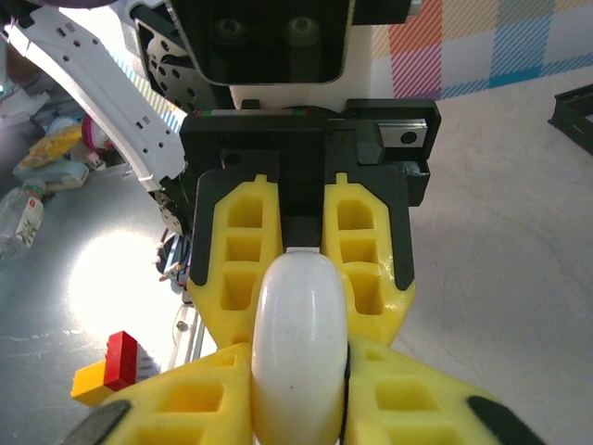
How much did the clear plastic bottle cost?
The photo can't tell us its price.
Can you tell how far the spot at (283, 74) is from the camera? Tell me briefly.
About 10 cm.
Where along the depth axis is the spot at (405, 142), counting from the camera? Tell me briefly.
Estimated at 14 cm.
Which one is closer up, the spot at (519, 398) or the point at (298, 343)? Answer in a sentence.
The point at (298, 343) is nearer the lens.
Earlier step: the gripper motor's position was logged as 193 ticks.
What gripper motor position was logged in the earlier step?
193 ticks
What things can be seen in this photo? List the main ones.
Yellow gripper fingers, a smooth white object, toy bricks, a plastic bottle, checked fabric, robot parts
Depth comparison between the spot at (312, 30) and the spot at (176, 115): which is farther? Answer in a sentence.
The spot at (176, 115) is the farther one.
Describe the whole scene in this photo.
A robot's yellow gripper fingers are around a smooth, rounded white object in the foreground, with black and white robot parts behind them. On the left is a shiny grey surface with toy bricks, a bottle and some clutter. On the right is a pale surface, with checked fabric along the top.
